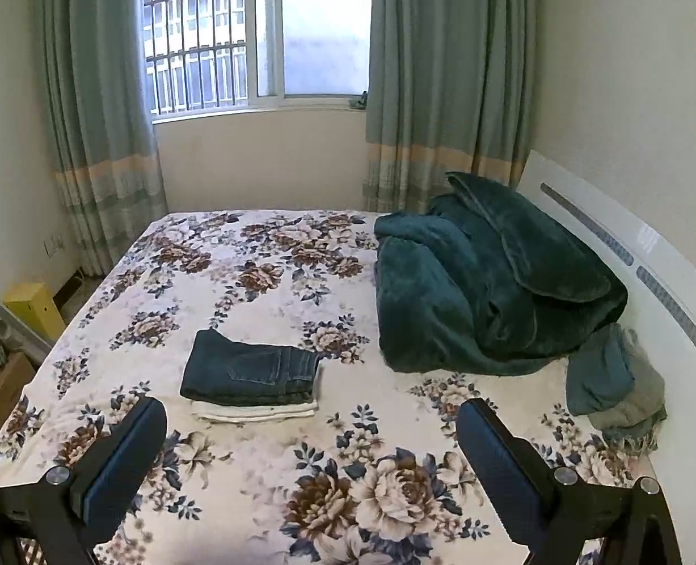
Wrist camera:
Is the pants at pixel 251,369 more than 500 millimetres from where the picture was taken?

Yep.

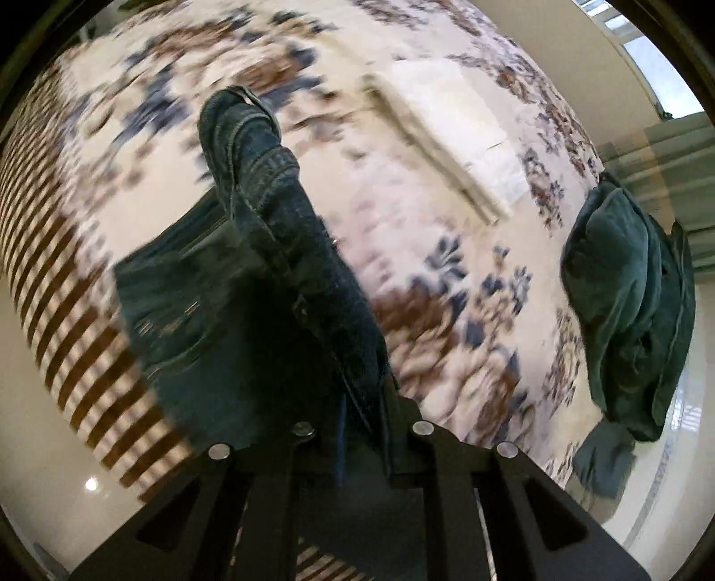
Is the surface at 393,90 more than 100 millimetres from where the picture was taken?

Yep.

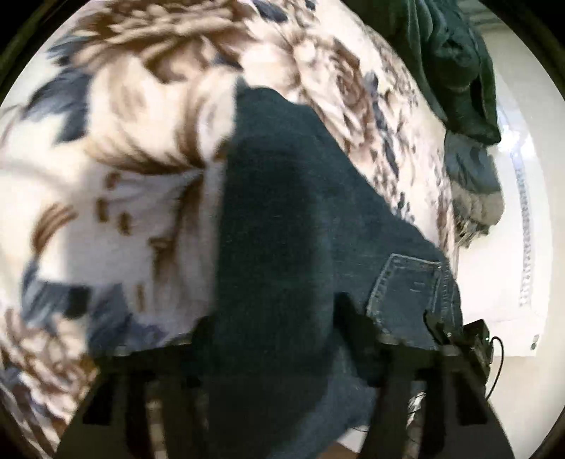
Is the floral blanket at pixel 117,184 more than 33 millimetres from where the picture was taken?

Yep.

